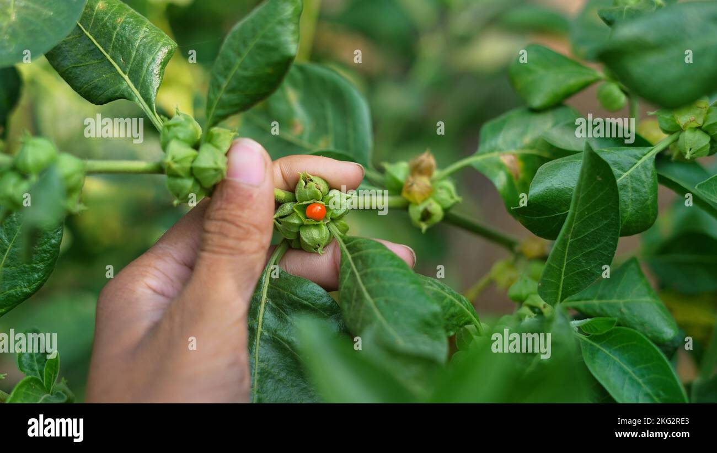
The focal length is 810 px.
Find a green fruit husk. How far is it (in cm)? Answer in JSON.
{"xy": [209, 165], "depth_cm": 27.8}
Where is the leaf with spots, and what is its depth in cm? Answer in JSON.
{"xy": [390, 312], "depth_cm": 28.6}
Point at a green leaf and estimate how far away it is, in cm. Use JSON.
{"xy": [583, 233], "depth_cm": 30.3}
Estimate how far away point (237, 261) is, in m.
0.29
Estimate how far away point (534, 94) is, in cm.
37.2
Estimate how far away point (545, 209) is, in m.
0.32
